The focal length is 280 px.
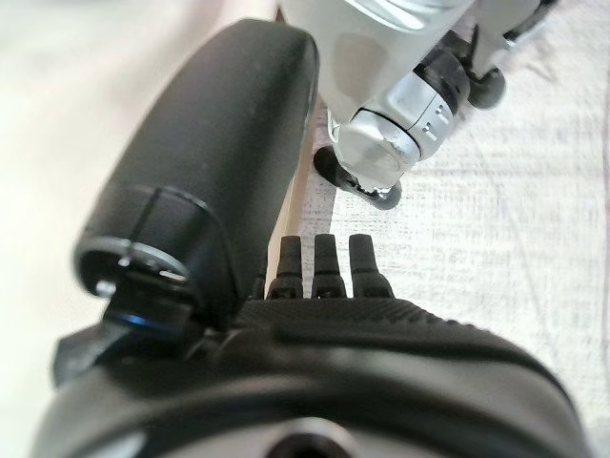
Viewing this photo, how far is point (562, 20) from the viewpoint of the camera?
52.7 cm

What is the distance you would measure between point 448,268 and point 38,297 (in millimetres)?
610

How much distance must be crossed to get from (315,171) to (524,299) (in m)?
0.451

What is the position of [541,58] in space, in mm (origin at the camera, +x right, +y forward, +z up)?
(485, 531, 312)

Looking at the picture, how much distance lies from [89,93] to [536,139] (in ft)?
2.288

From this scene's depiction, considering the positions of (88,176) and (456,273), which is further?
(456,273)

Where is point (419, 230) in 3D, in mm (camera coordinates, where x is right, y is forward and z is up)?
(269, 562, -8)

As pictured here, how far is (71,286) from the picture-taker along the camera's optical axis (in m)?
0.284

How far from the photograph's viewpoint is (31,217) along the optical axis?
28.3 centimetres

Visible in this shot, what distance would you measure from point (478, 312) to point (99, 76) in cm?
66.9

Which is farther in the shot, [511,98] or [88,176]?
[511,98]

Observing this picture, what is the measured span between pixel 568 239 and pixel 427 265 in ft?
0.765

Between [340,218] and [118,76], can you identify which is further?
[340,218]

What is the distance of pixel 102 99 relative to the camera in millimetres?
295

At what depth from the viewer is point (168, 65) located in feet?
1.032

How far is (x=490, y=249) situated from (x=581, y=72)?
1.189 ft

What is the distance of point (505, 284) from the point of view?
51.8cm

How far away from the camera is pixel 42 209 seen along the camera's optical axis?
11.17 inches

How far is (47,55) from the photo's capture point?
0.292 meters

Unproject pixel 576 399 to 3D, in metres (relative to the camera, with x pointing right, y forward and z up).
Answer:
(0.504, 0.479, -0.297)

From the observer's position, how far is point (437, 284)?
0.548m
